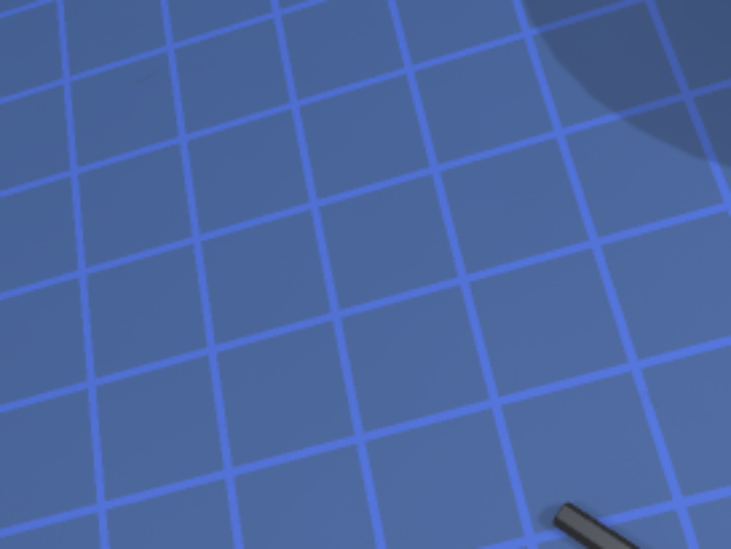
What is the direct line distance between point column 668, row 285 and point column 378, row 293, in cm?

6 cm

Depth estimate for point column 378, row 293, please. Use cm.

20 cm

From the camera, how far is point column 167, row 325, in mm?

213 mm

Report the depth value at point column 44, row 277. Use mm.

228 mm

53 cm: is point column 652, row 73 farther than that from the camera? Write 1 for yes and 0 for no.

0

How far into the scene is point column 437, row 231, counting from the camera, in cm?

21 cm

